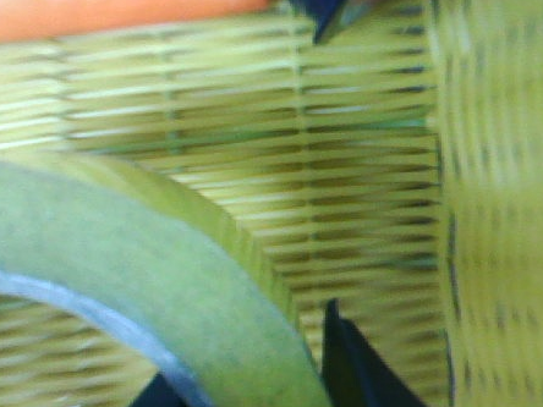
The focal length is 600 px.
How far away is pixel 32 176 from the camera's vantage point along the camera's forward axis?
74 millimetres

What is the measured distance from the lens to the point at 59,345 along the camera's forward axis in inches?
7.19

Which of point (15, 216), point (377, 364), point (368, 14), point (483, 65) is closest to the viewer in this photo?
point (15, 216)

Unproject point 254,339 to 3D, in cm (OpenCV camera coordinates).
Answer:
(-0.2, 1.8, 8.0)

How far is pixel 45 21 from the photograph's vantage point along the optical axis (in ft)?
0.503

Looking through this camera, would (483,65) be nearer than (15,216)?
No

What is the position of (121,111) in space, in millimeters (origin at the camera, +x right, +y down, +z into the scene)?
(-45, -27, 179)

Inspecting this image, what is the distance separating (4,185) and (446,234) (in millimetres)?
129

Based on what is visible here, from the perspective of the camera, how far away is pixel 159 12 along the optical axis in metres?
0.158

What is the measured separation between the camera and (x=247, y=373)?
7.9cm

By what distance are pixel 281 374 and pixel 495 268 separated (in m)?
0.093

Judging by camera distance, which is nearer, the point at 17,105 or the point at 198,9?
the point at 198,9

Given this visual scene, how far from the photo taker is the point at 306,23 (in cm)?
17.6

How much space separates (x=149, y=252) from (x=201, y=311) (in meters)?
0.010

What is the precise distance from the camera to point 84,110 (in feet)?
0.589

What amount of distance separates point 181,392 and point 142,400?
0.011 metres

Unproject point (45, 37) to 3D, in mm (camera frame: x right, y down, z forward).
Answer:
(-60, -44, 160)

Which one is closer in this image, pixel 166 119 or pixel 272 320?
pixel 272 320

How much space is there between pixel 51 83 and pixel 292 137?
0.242 ft

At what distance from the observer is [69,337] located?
7.18 inches

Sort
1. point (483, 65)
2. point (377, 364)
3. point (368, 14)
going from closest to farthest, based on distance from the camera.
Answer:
point (377, 364)
point (483, 65)
point (368, 14)

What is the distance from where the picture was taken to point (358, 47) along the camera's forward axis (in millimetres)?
176

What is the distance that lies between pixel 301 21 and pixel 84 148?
0.243 ft
